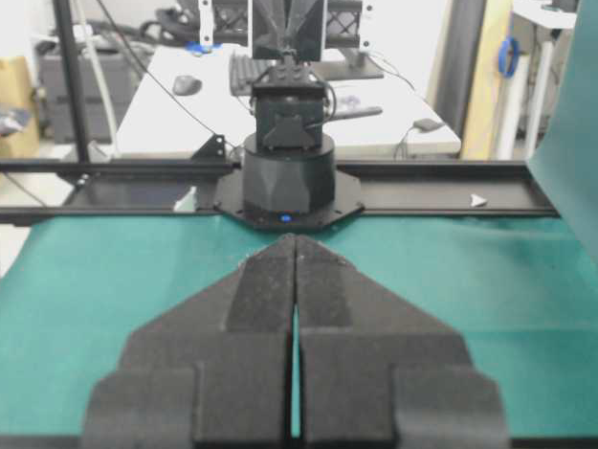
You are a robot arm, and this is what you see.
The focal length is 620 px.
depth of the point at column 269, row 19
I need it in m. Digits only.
0.665
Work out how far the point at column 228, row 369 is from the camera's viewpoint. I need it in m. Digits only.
0.084
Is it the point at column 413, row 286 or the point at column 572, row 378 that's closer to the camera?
point at column 572, row 378
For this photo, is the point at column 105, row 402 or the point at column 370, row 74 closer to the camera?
point at column 105, row 402
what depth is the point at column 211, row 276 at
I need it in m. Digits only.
0.702
